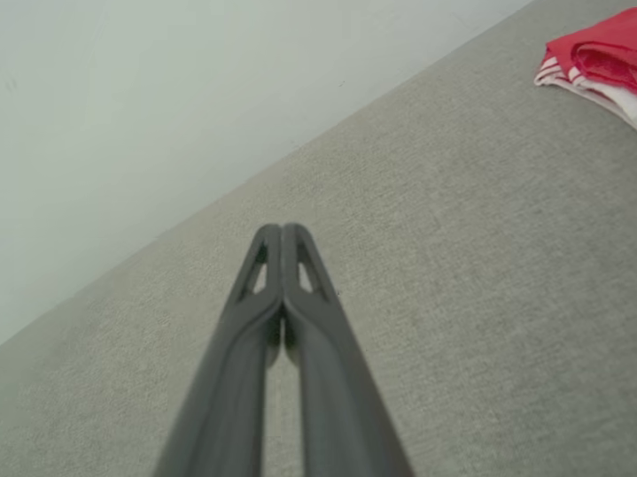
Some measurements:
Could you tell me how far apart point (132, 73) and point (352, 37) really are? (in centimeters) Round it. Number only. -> 30
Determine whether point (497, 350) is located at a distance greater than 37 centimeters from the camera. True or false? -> False.
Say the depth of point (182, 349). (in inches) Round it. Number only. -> 12
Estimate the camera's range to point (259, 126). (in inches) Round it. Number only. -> 25
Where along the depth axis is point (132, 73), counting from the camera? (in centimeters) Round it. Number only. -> 57
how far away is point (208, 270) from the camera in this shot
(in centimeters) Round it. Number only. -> 37
